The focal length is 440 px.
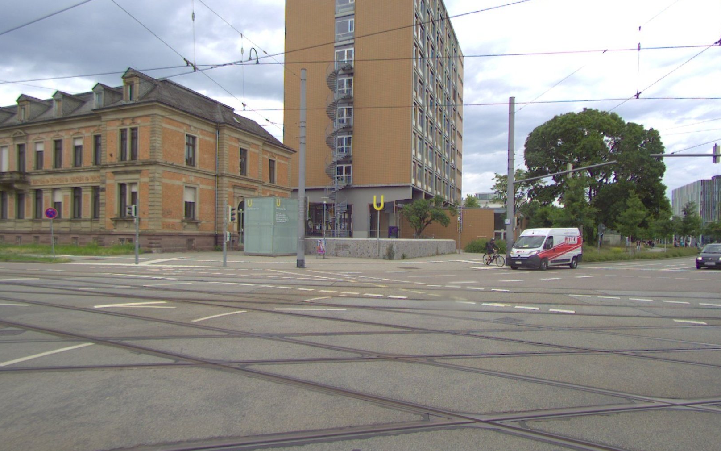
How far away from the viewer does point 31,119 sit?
37.6m

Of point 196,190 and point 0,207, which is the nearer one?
point 196,190

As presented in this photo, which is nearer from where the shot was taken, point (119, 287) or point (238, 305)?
point (238, 305)

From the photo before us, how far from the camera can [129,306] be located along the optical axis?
8478 millimetres

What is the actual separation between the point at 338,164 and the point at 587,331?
55276 mm

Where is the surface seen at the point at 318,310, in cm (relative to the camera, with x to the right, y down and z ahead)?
(-84, 159, 852)

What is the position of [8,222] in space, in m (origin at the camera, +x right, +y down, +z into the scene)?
(-32.89, -0.32, 39.31)

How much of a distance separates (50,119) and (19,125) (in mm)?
4747

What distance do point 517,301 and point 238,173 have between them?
1359 inches

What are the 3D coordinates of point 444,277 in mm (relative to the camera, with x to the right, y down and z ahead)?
(2949, 1793, 15759)

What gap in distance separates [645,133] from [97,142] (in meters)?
63.6

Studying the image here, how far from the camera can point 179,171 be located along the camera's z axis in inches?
1358

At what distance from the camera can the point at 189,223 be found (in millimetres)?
35688

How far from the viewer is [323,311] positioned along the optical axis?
8.38m

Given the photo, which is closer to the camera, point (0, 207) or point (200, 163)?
point (200, 163)

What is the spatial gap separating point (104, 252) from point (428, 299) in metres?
25.4

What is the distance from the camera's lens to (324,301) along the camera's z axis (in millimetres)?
9724

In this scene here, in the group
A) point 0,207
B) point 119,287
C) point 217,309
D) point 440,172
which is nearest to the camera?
point 217,309

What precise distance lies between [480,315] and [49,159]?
42.2m

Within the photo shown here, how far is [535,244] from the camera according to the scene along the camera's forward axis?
26359 millimetres

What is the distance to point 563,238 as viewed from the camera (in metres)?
27.6

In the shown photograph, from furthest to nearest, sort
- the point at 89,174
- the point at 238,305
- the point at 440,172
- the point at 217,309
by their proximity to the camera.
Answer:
1. the point at 440,172
2. the point at 89,174
3. the point at 238,305
4. the point at 217,309

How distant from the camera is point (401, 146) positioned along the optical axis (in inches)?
2130
